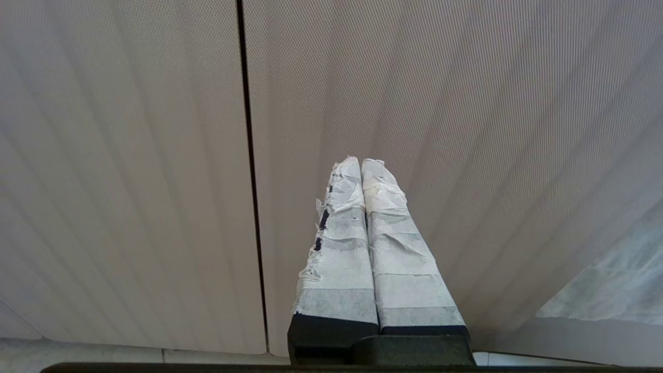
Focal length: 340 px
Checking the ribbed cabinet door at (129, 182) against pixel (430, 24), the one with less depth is pixel (430, 24).
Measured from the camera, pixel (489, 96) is 10.6 inches away.
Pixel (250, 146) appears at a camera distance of 11.9 inches.
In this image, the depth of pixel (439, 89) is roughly 10.5 inches.
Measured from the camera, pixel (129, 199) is 13.7 inches away.
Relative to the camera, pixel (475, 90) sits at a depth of 10.5 inches.
